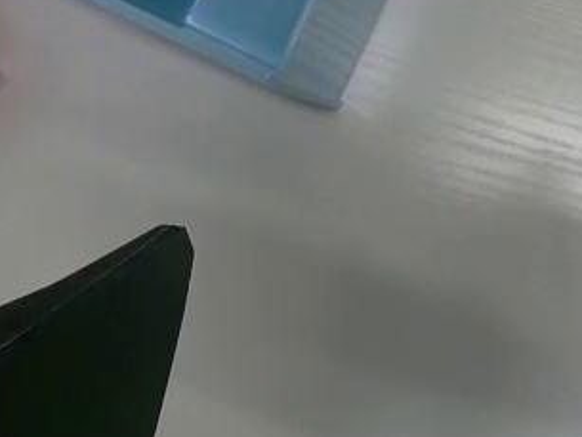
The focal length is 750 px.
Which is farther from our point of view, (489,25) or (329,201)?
(329,201)

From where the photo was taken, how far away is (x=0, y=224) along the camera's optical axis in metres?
0.33

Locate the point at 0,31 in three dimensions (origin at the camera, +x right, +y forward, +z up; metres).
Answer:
(-0.117, 0.323, 0.077)

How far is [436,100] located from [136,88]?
4.66 inches

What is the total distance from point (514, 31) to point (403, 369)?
0.13 metres

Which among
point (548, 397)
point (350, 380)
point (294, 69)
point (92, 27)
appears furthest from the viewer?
point (92, 27)

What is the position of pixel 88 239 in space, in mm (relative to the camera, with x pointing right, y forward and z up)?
(-77, 313, -7)

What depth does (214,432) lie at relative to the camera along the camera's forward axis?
299 millimetres

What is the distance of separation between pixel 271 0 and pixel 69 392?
8.12 inches

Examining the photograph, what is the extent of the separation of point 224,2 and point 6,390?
222 mm

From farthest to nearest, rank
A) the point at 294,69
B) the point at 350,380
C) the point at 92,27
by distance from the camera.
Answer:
the point at 92,27 → the point at 350,380 → the point at 294,69

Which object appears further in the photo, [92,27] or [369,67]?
[92,27]

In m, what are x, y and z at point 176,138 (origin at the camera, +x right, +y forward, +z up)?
(-0.043, 0.300, 0.031)

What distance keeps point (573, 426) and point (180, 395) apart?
5.74 inches

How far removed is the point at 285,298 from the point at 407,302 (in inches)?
1.81

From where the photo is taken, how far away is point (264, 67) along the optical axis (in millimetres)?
212

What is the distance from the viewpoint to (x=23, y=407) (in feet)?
0.32

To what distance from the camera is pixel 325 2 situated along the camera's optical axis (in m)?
0.22

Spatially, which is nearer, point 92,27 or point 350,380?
point 350,380

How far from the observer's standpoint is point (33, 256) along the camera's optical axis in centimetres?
32.1

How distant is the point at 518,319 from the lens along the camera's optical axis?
0.859 ft

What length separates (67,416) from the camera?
108 mm

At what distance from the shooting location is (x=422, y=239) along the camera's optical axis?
27.1cm
